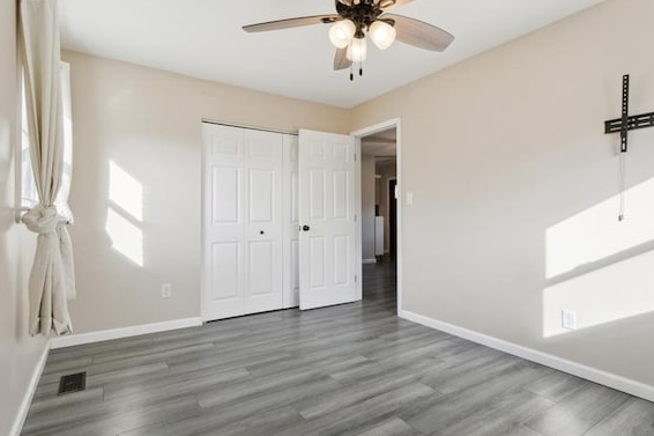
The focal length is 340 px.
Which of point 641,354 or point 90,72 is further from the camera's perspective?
point 90,72

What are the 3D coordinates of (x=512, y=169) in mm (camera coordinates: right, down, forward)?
(1517, -398, 2819)

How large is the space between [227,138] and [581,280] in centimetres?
347

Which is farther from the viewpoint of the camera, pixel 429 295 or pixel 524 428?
pixel 429 295

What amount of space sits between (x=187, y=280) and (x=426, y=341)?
240 centimetres

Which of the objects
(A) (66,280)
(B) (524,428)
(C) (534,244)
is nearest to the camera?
(B) (524,428)

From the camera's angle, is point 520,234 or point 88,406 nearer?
point 88,406

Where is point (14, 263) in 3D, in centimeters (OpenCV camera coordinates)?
(-161, 23, 177)

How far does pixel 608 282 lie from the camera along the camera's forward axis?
2.28 meters

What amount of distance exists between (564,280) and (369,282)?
11.2 feet

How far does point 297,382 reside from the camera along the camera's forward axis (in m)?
2.33

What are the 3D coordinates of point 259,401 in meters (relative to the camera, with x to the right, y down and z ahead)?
(-0.41, 1.10, 2.08)

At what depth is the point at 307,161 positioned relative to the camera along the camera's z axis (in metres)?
4.19

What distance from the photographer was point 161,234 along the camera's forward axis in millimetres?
3395

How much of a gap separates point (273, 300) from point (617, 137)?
11.4 ft

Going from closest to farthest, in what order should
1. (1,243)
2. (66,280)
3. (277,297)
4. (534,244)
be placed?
(1,243)
(66,280)
(534,244)
(277,297)

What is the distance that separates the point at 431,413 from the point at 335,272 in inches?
97.8

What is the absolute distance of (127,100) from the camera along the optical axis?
3230mm

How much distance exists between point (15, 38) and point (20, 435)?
2.05m

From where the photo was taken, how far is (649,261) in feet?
6.90

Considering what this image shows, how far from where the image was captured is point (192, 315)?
3541mm

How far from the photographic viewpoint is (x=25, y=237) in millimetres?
2108

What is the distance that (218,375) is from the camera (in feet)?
7.99
